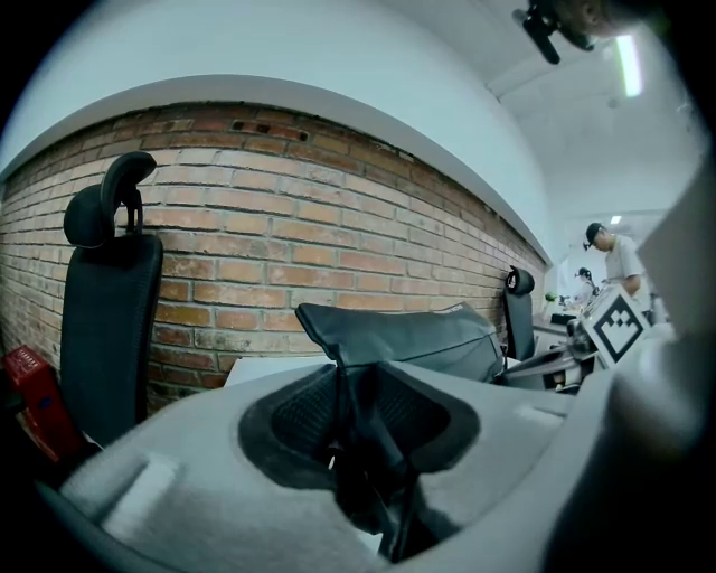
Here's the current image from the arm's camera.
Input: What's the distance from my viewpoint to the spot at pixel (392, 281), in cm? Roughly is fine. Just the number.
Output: 52
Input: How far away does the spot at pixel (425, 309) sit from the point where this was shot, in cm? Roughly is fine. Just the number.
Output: 59
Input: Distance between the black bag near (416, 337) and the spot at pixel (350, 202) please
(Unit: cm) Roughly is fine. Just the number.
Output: 43
